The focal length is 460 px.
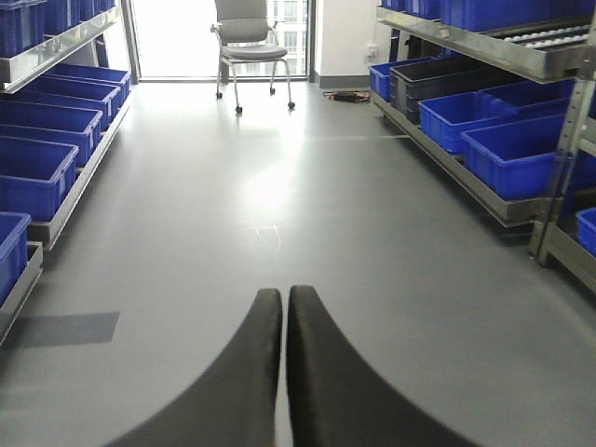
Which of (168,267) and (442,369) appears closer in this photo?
(442,369)

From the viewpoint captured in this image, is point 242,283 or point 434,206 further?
point 434,206

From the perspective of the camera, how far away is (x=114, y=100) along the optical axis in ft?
8.692

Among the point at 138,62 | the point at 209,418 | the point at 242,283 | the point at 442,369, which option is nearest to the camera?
the point at 209,418

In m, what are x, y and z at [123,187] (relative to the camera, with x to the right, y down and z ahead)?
(-0.852, -0.080, 2.407)

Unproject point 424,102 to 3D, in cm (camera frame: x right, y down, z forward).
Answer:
(72.8, -53.2, 245.3)

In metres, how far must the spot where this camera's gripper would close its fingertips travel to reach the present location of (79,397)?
1.353

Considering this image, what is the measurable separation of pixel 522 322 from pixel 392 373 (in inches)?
19.41

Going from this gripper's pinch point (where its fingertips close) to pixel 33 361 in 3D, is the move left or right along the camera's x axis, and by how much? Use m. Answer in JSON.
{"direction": "left", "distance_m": 0.742}

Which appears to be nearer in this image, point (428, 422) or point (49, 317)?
point (428, 422)

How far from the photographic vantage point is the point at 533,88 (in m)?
2.271

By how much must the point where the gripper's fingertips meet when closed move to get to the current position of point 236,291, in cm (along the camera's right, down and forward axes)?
(-18.1, 28.6, 151.4)

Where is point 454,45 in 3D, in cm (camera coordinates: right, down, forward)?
(75.2, -70.9, 207.8)

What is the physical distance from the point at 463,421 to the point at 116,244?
1.427 m

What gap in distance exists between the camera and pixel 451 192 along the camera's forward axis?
227.8 centimetres

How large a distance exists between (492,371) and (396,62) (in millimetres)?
2318

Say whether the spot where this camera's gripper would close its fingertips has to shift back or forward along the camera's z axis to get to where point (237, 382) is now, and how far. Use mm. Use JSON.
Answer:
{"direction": "back", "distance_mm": 46}

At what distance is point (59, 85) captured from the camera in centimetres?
262.4

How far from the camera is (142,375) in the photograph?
1313 millimetres

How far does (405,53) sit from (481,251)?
208.5cm

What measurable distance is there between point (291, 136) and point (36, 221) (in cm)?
176.7

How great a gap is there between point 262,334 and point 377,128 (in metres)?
3.193

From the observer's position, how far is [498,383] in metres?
1.263

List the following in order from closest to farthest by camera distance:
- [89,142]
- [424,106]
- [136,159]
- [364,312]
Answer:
[364,312] → [89,142] → [424,106] → [136,159]

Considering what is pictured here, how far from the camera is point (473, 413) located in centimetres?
117.8

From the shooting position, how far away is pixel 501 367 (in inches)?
51.56

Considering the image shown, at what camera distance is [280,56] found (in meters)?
3.582
